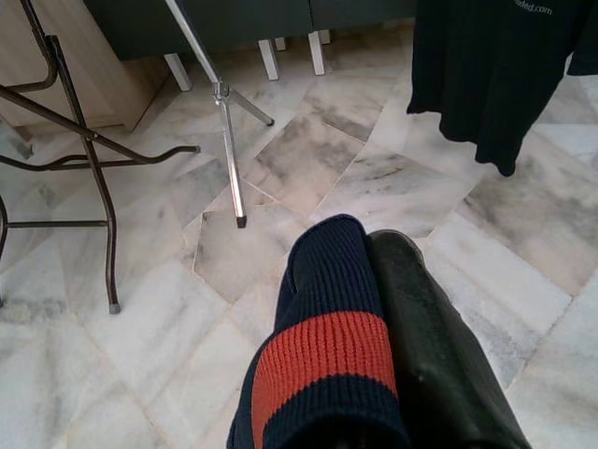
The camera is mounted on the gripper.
How far back from the lens is pixel column 206, row 179?
=> 120.4 centimeters.
Based on this photo, what's the distance between pixel column 505, row 340 and pixel column 46, row 286?
=> 120.9 centimeters.
How far does the camera sit from pixel column 46, row 286?
=> 109.6 centimeters.
Going by depth from the camera, is pixel column 88, row 254 the nearer one relative to pixel column 505, row 340? Return a boolean.
=> False
I want to know how far pixel column 26, row 267 is from the camera.
=> 116.3 centimeters.
Going by depth from the camera, is pixel column 378, row 193 the nearer one relative to pixel column 505, row 228? Return a boolean.
=> False
